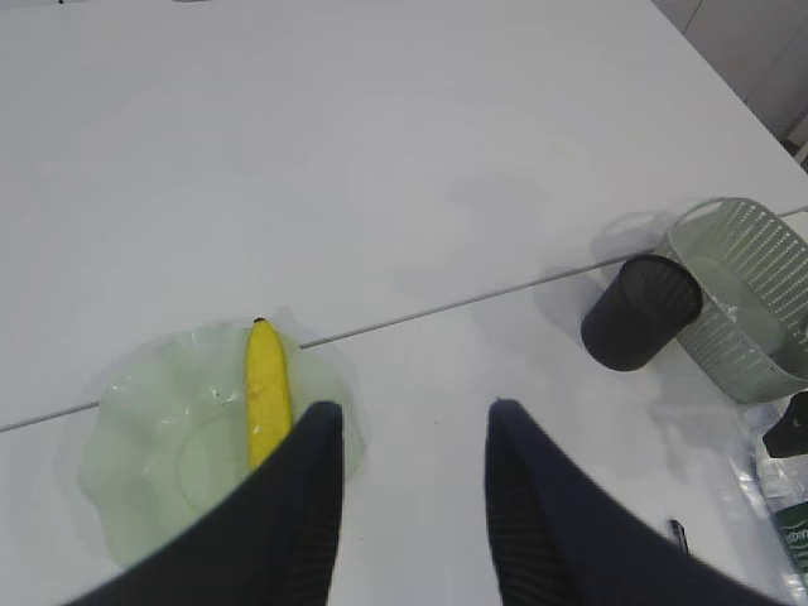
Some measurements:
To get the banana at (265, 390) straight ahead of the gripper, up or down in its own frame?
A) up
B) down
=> B
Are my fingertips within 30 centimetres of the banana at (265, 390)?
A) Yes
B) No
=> B
